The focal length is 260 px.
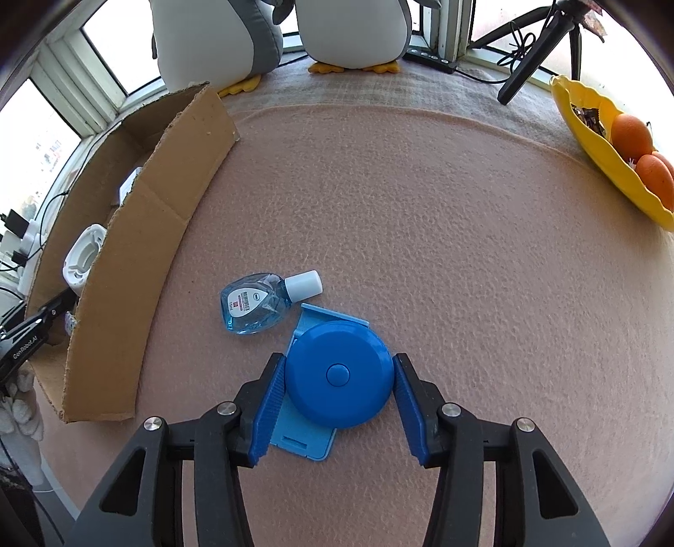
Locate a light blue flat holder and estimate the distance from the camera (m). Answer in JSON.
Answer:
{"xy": [303, 441], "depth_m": 0.116}

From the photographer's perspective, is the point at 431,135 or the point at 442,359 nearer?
the point at 442,359

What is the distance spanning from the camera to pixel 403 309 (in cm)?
13.3

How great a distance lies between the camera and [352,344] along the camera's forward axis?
0.364 feet

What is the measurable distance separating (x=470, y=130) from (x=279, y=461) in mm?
275

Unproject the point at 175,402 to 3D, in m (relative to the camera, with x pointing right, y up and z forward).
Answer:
(-0.104, -0.070, 0.132)

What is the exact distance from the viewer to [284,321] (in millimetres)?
139

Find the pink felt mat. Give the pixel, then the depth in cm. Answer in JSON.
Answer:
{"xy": [442, 219], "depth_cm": 14.6}

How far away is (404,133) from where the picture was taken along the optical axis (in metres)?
0.171

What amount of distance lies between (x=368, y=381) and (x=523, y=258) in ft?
0.398

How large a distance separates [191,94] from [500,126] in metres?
0.275

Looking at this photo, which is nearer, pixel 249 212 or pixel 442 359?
pixel 442 359

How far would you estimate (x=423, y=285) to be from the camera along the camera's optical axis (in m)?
0.136

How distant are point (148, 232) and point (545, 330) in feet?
0.813

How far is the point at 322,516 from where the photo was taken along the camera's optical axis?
0.342 ft

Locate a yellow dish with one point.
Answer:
(590, 139)

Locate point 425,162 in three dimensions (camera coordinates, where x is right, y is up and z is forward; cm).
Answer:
(6.1, 9.3, 16.0)

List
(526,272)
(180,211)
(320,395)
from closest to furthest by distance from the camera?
(320,395) < (526,272) < (180,211)

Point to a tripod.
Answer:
[535,50]

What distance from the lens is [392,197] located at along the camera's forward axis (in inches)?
6.06

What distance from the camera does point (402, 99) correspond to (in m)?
0.190

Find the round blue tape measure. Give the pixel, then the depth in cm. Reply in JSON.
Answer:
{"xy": [339, 374], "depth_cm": 10.8}

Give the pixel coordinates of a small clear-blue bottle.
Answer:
[252,304]
